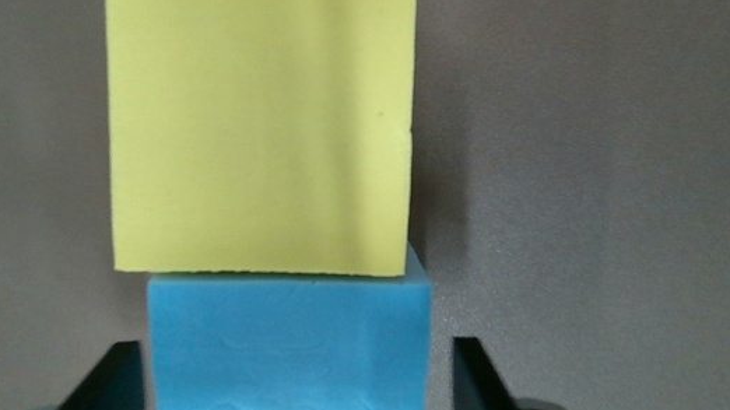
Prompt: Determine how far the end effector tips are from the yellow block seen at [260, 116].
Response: Approximately 0.09 m

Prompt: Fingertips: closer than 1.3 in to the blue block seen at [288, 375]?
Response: Nope

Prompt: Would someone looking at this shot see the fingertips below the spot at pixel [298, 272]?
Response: Yep

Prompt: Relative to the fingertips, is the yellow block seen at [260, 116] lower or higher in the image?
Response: Higher

